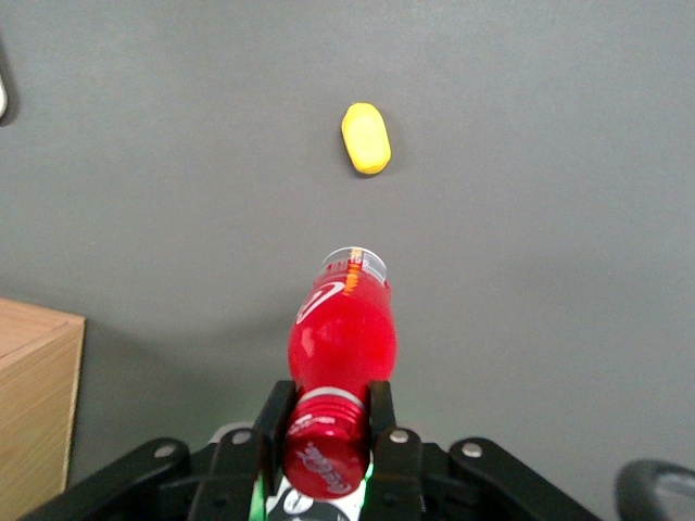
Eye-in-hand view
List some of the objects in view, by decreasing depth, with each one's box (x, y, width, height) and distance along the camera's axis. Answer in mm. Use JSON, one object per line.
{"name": "wooden box", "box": [0, 298, 85, 223], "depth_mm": 493}
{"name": "yellow object", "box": [341, 103, 50, 72], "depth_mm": 481}

